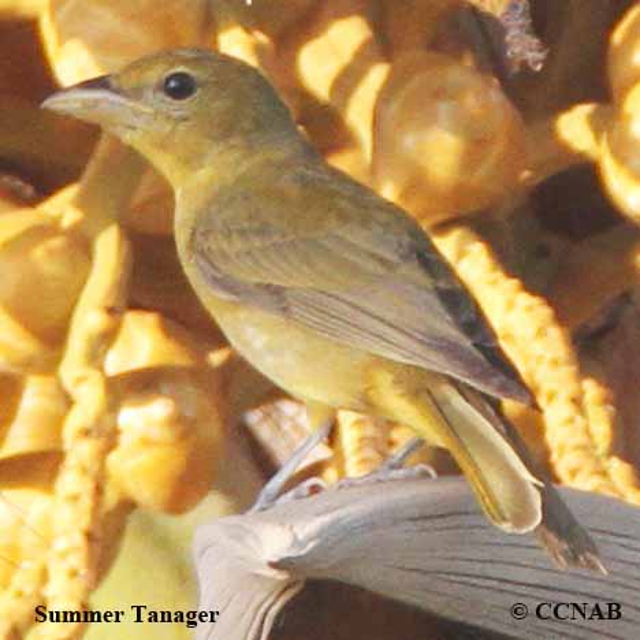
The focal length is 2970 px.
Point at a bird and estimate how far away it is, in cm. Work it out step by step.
Pixel: (326, 275)
Endpoints: (125, 70), (601, 570)
Size in pixels = sqrt((601 - 125)**2 + (570 - 70)**2) = 690 px
Actual size ~ 15.9 cm
Distance from the camera = focal length * actual size / size in pixels = 2970 * 15.9 / 690 = 68.4 cm
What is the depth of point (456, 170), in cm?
63.5
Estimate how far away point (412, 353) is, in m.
0.643
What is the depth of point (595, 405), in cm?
62.7
